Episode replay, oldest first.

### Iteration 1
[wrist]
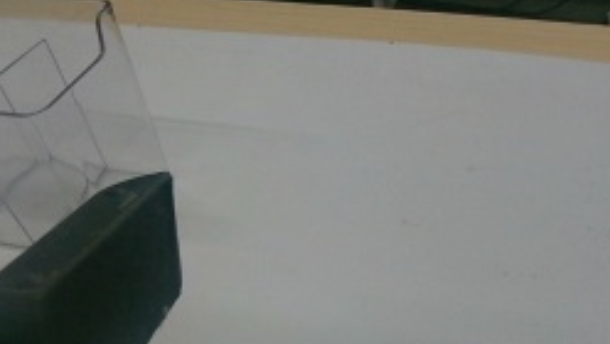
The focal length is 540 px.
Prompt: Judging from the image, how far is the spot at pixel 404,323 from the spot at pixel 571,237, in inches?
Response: 4 in

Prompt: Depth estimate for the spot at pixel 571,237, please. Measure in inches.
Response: 10 in

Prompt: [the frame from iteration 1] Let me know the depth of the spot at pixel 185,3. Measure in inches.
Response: 20 in


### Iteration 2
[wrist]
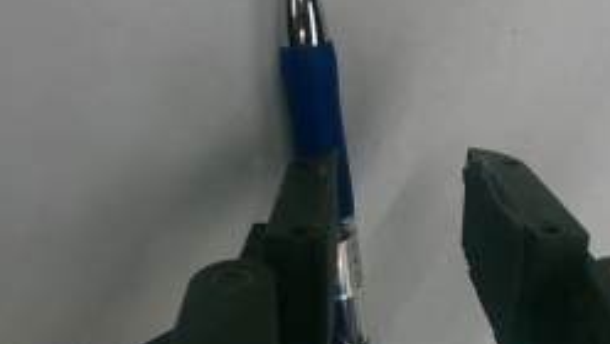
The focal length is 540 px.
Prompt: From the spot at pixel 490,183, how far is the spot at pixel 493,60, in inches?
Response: 2 in


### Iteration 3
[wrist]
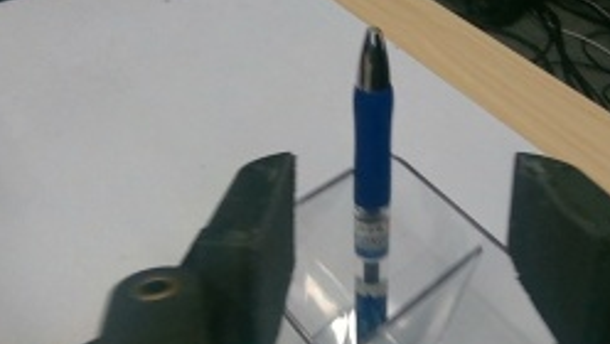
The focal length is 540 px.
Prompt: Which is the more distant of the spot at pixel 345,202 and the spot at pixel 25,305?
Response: the spot at pixel 25,305

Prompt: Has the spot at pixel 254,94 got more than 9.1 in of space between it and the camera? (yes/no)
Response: yes

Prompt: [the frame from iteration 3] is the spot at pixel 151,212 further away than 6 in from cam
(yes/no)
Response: yes

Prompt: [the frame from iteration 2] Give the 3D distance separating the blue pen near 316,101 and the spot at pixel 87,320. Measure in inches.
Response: 3 in

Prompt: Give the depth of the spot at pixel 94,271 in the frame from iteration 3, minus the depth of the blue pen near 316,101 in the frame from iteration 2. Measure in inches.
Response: 6 in

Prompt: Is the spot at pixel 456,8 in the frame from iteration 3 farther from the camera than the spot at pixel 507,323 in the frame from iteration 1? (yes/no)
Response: yes

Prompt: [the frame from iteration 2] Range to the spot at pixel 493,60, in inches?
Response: 5 in

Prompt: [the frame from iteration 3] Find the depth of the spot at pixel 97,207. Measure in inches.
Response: 11 in

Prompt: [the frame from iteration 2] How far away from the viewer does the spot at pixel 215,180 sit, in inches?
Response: 5 in

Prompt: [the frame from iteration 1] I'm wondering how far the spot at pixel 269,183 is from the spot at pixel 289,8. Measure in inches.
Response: 9 in

